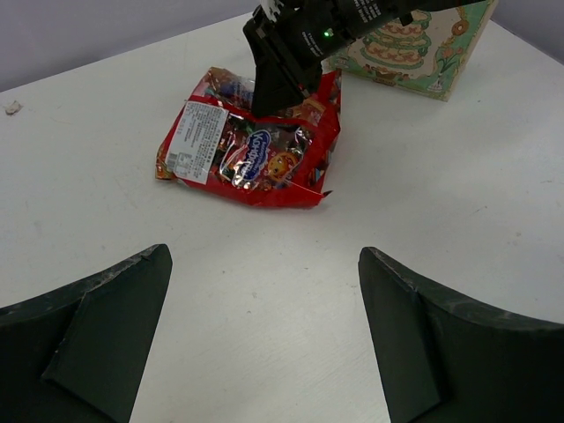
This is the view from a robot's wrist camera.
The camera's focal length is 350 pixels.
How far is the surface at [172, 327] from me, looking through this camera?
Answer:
36.7 centimetres
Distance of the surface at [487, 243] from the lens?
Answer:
41.5 centimetres
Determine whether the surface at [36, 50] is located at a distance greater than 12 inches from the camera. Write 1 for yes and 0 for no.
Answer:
1
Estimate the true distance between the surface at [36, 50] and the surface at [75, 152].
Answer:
20.7 centimetres
